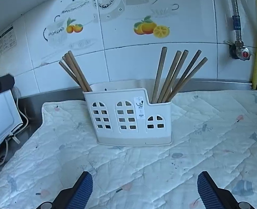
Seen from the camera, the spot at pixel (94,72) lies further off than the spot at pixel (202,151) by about 8.2 inches.
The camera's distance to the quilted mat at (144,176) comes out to 11.2 inches.
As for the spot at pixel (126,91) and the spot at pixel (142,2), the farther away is the spot at pixel (142,2).
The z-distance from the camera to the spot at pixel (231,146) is 12.3 inches.
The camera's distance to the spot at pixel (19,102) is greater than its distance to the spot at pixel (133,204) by 16.7 inches.
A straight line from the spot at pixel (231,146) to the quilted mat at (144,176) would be 8.4 inches long.
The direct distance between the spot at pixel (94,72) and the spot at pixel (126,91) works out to 9.5 inches.
